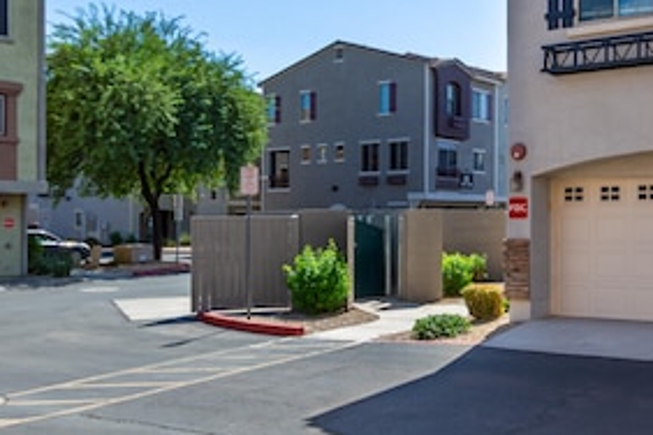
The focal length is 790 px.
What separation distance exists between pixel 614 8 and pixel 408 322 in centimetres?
657

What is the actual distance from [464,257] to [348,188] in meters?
24.0

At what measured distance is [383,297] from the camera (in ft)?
61.1

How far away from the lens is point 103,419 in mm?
8605

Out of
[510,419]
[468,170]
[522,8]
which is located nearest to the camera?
[510,419]

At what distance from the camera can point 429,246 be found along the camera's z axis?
1775cm

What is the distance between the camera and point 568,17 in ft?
41.5

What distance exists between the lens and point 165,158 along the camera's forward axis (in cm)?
3238

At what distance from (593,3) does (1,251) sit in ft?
71.3

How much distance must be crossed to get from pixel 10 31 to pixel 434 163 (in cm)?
1969

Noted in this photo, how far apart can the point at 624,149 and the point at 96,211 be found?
4300 cm

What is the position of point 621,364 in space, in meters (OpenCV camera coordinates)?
(3.85, 1.93, 9.87)

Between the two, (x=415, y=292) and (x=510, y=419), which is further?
(x=415, y=292)

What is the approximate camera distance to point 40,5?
28221 mm

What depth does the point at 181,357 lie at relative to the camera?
12087mm

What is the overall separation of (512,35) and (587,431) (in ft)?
26.9

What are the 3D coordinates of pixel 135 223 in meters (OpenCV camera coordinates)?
(-11.25, 0.32, 51.29)

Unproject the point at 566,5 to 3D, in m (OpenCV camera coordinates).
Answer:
(4.02, -3.56, 12.70)

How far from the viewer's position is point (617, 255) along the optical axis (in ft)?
42.0

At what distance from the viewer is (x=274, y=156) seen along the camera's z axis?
46905 millimetres

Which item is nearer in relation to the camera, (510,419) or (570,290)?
(510,419)

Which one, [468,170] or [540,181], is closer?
[540,181]

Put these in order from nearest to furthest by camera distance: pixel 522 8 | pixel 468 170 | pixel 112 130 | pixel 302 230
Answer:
1. pixel 522 8
2. pixel 302 230
3. pixel 112 130
4. pixel 468 170
